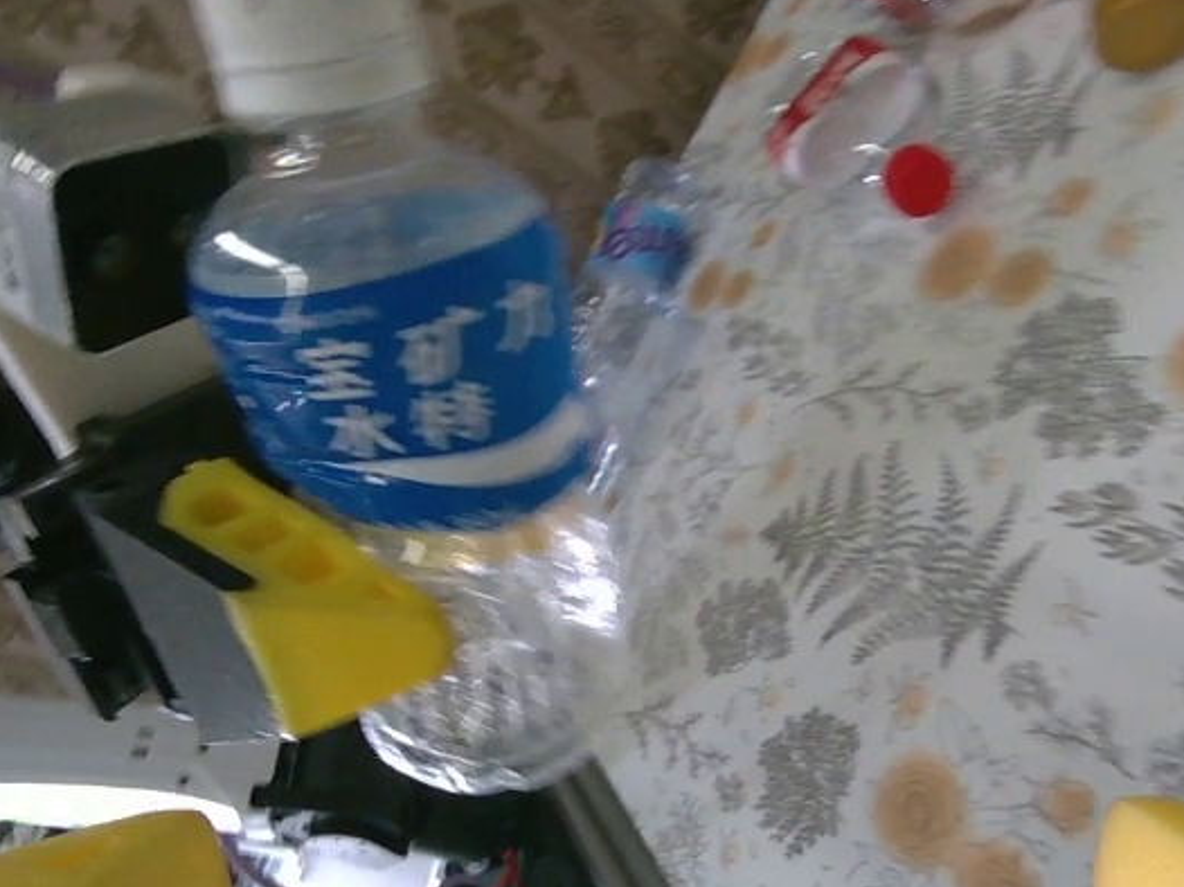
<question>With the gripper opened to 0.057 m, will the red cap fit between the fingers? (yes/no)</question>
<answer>yes</answer>
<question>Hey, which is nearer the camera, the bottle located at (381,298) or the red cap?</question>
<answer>the bottle</answer>
